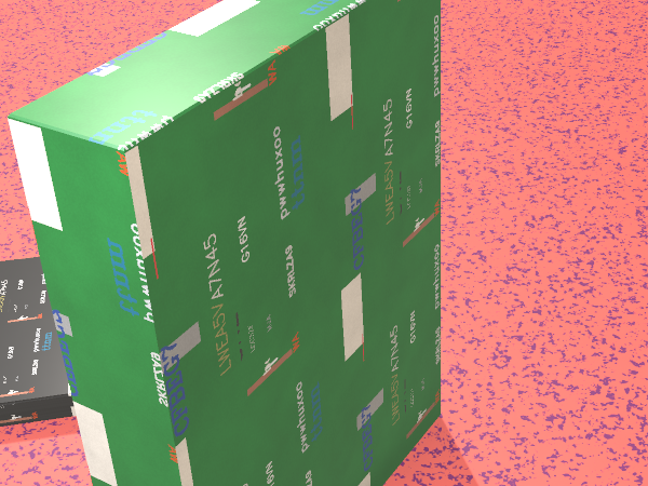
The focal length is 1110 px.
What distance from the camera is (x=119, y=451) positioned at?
1.432 feet

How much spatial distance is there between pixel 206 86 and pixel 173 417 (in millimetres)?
120

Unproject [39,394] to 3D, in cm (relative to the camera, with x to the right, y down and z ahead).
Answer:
(-16.1, 8.6, 63.9)

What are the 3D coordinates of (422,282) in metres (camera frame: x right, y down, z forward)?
(0.050, 0.020, 0.560)

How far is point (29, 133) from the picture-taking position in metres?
0.368

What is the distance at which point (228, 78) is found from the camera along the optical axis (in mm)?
384

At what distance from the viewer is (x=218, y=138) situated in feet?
1.259

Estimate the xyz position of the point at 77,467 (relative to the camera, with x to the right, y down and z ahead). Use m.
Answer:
(-0.134, 0.122, 0.612)

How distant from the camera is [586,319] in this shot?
0.695 metres

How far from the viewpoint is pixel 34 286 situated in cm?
73.1

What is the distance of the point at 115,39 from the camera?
112.0cm

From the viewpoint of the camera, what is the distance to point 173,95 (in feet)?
1.230

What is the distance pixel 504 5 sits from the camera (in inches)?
44.96
